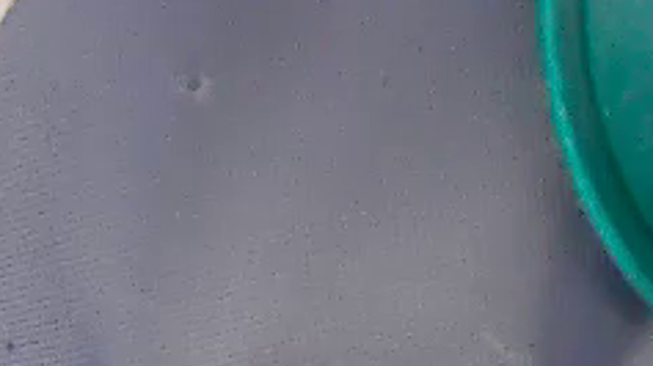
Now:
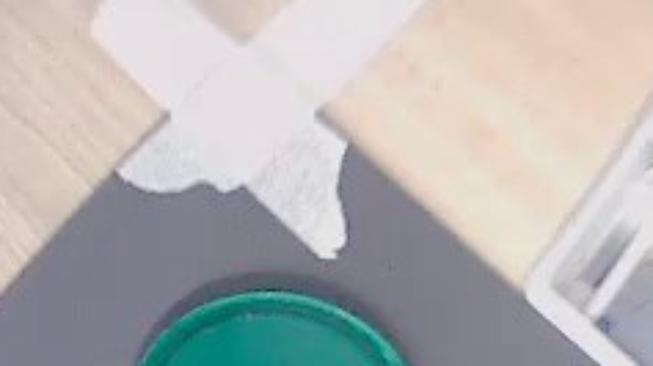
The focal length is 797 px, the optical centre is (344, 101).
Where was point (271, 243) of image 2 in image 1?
out of view
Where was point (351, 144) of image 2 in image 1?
out of view
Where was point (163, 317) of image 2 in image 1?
out of view
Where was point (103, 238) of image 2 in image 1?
out of view
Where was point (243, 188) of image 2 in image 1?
out of view
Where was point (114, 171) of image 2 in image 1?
out of view
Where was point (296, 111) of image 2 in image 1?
out of view
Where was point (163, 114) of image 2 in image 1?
out of view
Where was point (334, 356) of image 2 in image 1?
out of view
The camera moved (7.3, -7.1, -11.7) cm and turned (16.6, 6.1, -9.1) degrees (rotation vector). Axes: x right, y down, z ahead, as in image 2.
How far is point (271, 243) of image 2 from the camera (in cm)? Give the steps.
Match in image 1: out of view, so can't triangulate
Depth by eye ≈ 22.5 cm
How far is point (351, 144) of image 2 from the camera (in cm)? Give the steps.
Match in image 1: out of view, so can't triangulate
Depth by eye ≈ 23.7 cm
